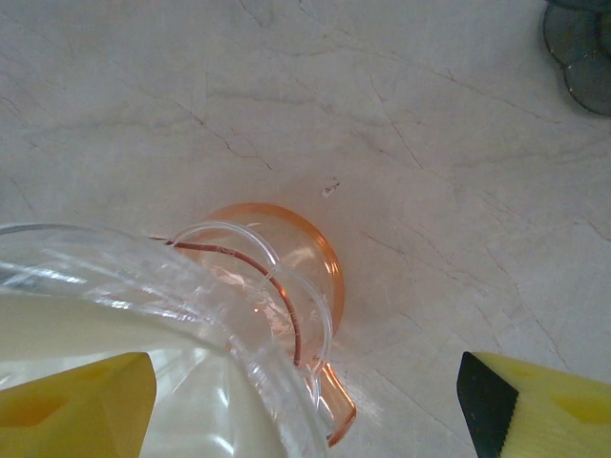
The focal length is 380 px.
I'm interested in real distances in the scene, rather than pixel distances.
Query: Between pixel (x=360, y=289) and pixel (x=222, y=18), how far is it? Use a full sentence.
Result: The segment joining pixel (x=222, y=18) and pixel (x=360, y=289) has a length of 7 inches.
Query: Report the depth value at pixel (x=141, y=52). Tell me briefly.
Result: The camera is separated from pixel (x=141, y=52) by 9 inches.
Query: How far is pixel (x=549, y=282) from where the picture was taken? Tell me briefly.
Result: The range from the camera to pixel (x=549, y=282) is 8 inches.
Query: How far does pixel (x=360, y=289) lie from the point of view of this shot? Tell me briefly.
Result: The range from the camera to pixel (x=360, y=289) is 9 inches.
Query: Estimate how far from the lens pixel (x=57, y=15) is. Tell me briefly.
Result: The camera's distance to pixel (x=57, y=15) comes out to 9 inches.
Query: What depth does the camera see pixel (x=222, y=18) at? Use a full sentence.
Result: From where the picture was taken, pixel (x=222, y=18) is about 9 inches away.
